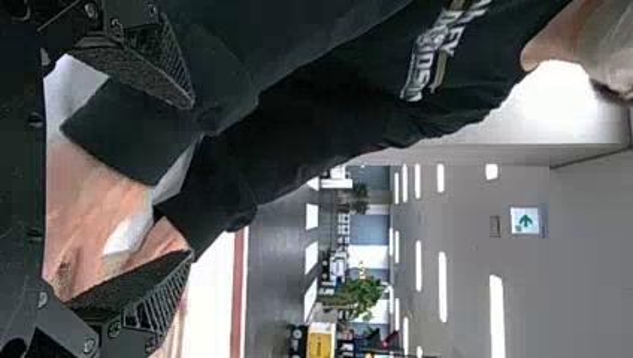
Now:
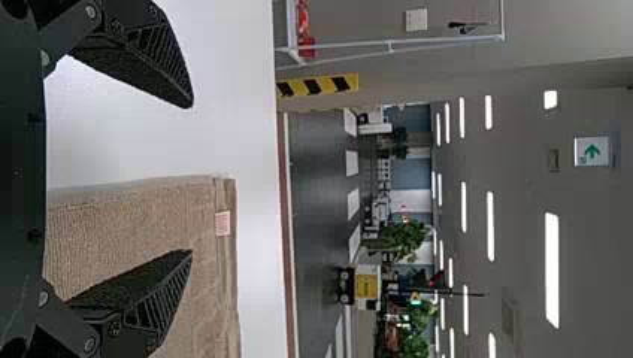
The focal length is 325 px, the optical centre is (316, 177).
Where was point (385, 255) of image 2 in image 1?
[341, 313]
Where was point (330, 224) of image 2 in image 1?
[286, 278]
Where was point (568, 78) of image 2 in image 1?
[502, 156]
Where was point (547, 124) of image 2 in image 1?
[489, 193]
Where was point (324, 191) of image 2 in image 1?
[282, 244]
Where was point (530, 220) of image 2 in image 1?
[478, 281]
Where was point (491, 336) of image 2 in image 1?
out of view
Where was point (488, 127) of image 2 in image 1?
[440, 191]
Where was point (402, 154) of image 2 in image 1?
[362, 209]
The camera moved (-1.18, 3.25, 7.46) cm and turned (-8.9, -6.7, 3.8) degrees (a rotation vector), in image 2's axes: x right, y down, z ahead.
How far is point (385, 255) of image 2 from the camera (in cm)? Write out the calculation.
Match in image 1: (341, 313)
Lens distortion: small
With the camera's turn undone = (341, 313) rotated by (8.9, 6.7, -3.8) degrees = (385, 256)
Disparity in y = 256 − 255 = 1 px, too small to triangulate
Depth ≈ 892.2 cm
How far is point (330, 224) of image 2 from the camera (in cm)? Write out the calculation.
Match in image 1: (286, 278)
Lens distortion: small
With the camera's turn undone = (286, 278) rotated by (8.9, 6.7, -3.8) degrees = (329, 225)
Disparity in x = 329 − 330 = -1 px, too small to triangulate
Depth ≈ 507.6 cm
